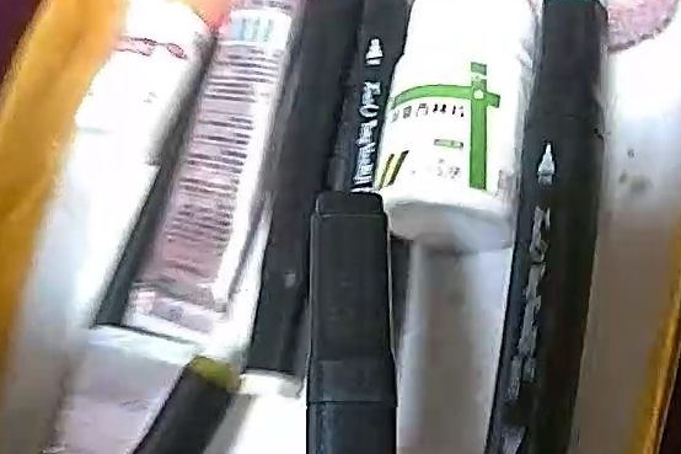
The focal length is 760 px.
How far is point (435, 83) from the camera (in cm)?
15.1
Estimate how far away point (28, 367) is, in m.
0.22
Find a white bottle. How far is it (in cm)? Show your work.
Pixel: (461, 79)
Endpoints: (389, 107), (523, 123)
Span in the image = √((523 - 389)² + (123 - 107)²) = 135 px
Real span ≈ 2.9 cm
Distance from the camera = focal length · real span / span in the image = 760 · 2.9 / 135 = 16.3 cm
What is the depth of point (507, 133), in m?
0.15
